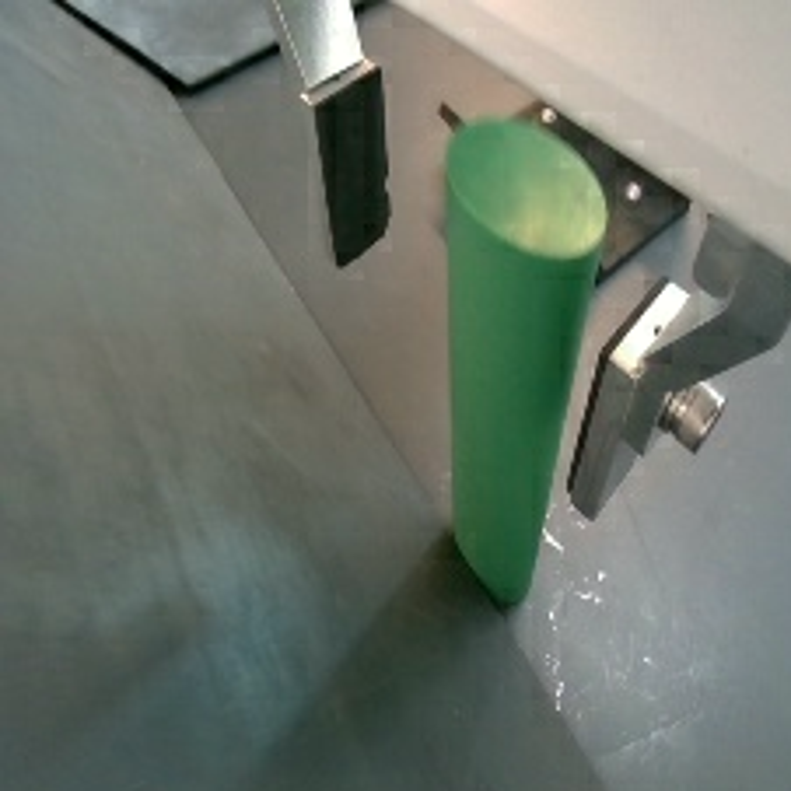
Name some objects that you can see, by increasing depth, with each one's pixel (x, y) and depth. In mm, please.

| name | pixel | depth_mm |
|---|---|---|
| green cylinder tube | [526, 218] | 118 |
| black metal plate | [638, 204] | 332 |

